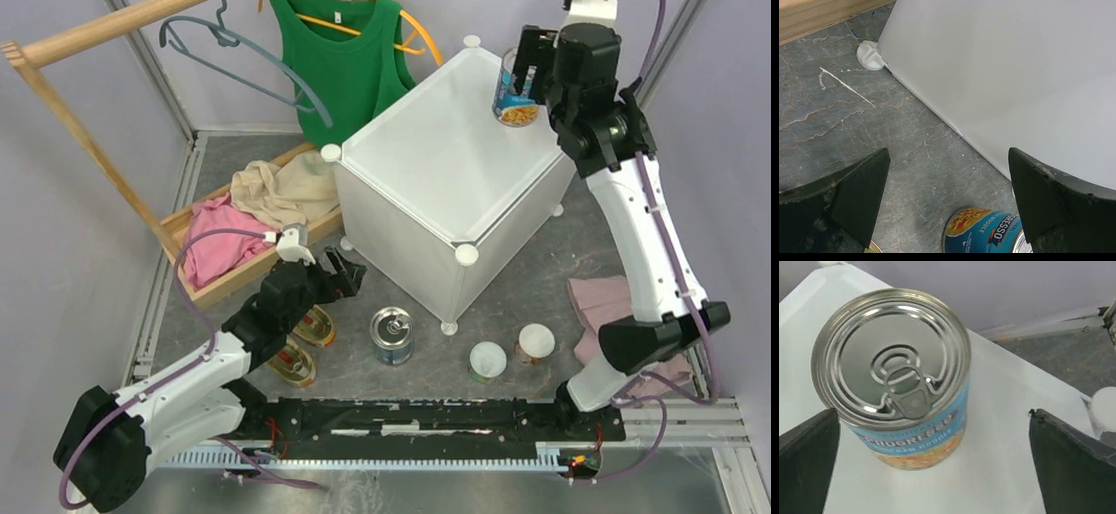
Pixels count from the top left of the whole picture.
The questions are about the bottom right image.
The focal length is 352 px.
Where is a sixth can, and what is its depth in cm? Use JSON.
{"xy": [894, 375], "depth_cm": 18.6}
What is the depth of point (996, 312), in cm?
62.4
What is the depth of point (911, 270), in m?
0.49
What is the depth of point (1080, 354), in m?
0.65
